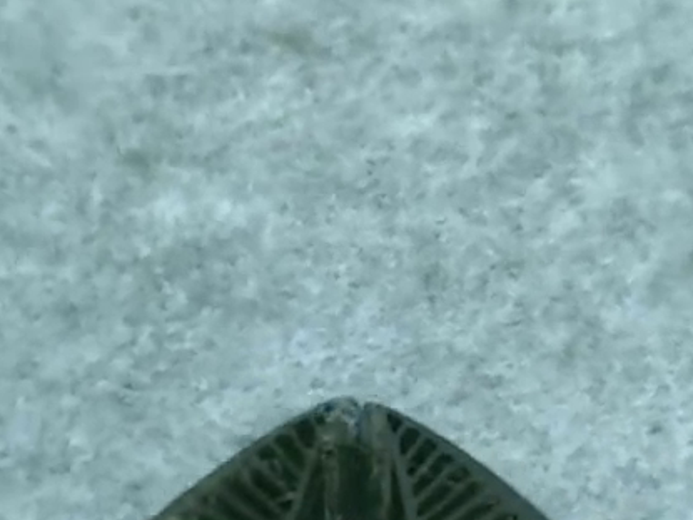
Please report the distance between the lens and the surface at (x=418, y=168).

The distance between the lens and the surface at (x=418, y=168) is 11.8 centimetres.

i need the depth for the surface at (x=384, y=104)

The depth of the surface at (x=384, y=104) is 11.8 centimetres.

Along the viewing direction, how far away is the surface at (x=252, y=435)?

The surface at (x=252, y=435) sits 12.0 centimetres from the camera.

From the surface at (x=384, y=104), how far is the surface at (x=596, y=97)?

Straight-line distance, the surface at (x=384, y=104) to the surface at (x=596, y=97): 3.3 centimetres.

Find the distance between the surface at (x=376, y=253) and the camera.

The surface at (x=376, y=253) is at a depth of 11.8 centimetres.

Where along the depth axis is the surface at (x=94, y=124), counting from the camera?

The camera is separated from the surface at (x=94, y=124) by 12.1 centimetres.

